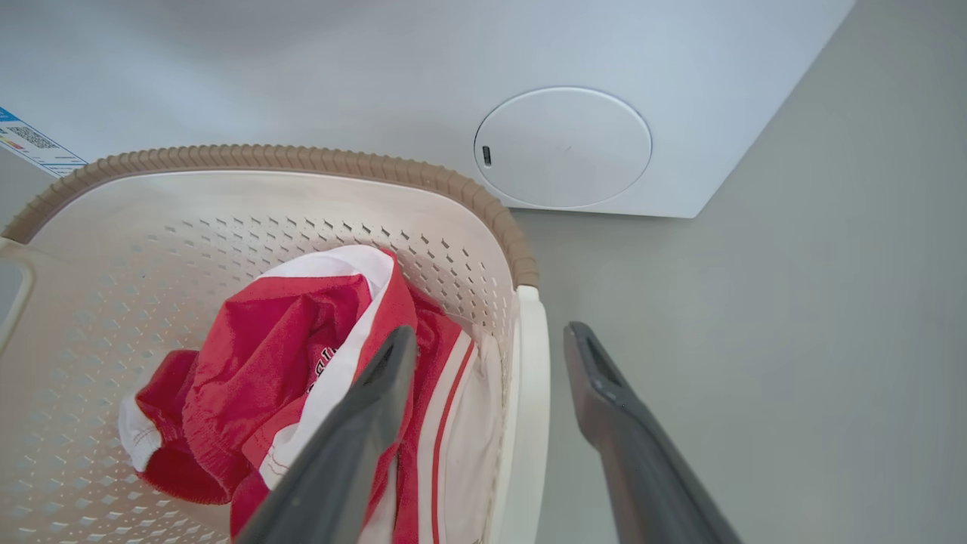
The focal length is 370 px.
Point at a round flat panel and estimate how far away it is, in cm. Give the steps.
Pixel: (563, 146)
Opposite edges: (474, 147), (651, 147)
Size in the image = 651 - 474 = 177 px
Physical size ≈ 11.2 cm
Distance from the camera = focal length * physical size / size in the image = 370 * 11.2 / 177 = 23.4 cm
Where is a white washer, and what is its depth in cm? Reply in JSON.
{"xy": [303, 75], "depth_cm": 21.2}
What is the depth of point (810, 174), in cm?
29.4
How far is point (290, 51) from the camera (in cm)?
19.8
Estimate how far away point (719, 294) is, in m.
0.27
